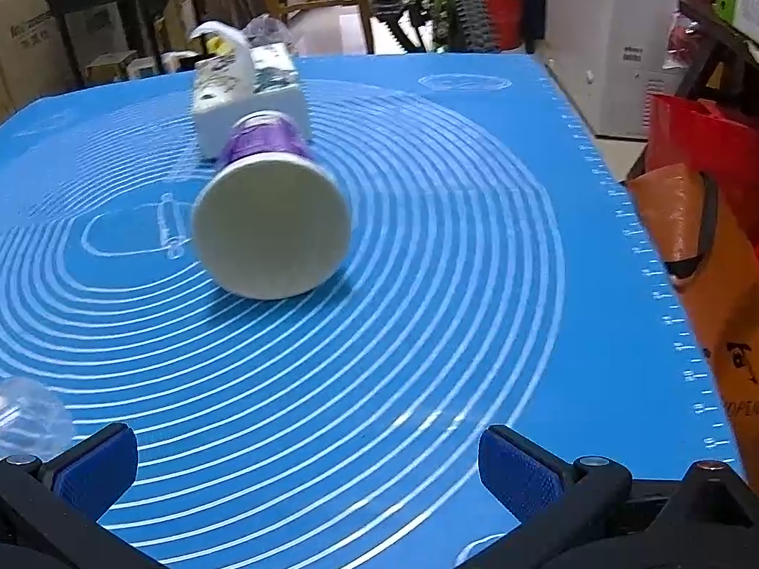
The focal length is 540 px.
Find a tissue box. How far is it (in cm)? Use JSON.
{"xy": [219, 98], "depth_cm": 38.9}
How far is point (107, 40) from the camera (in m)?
1.02
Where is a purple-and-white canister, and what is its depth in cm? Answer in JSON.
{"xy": [271, 218], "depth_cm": 26.2}
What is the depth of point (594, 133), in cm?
131.3
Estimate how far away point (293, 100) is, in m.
0.39
